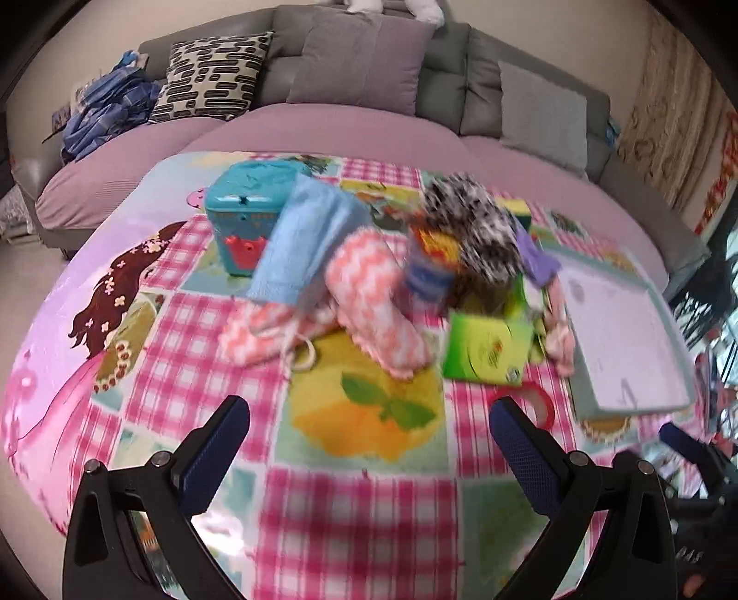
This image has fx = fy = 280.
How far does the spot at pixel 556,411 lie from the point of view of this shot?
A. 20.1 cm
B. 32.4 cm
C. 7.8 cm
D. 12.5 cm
A

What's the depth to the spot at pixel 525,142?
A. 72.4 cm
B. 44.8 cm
A

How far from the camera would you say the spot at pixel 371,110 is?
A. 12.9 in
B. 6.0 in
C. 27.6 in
C

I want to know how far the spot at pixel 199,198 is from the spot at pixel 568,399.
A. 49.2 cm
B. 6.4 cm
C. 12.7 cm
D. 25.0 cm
A

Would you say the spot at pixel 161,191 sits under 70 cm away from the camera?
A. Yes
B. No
A

